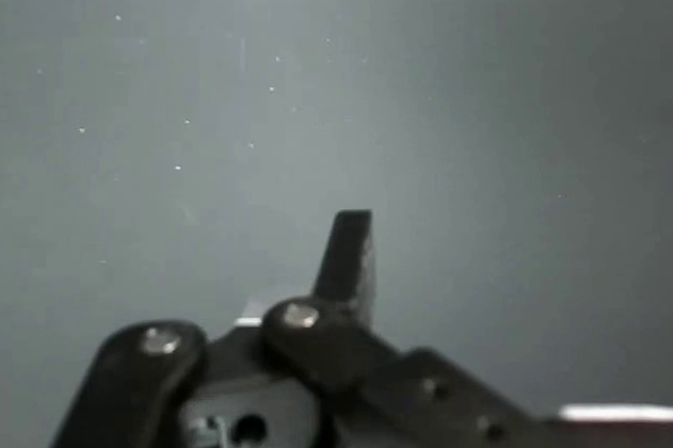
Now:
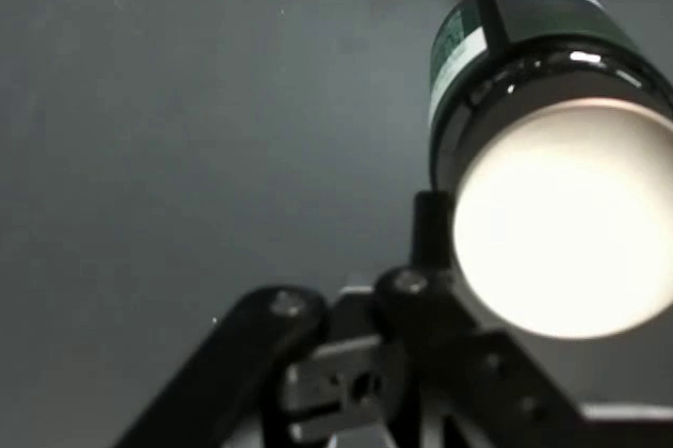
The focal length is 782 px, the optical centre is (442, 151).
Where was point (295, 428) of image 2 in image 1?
on the gripper
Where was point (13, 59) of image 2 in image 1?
out of view
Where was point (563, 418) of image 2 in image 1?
on the gripper
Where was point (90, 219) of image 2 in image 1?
out of view
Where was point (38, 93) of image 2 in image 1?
out of view
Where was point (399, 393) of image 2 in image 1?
on the gripper
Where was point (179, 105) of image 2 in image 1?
out of view
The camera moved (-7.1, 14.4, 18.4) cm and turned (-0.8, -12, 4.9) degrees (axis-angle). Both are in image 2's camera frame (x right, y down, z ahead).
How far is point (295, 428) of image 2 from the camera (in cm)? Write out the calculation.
Same point in image 1: it moves with the camera, so can't triangulate
Depth ≈ 11.4 cm
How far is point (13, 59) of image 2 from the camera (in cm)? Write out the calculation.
Same point in image 1: out of view, so can't triangulate
Depth ≈ 34.7 cm
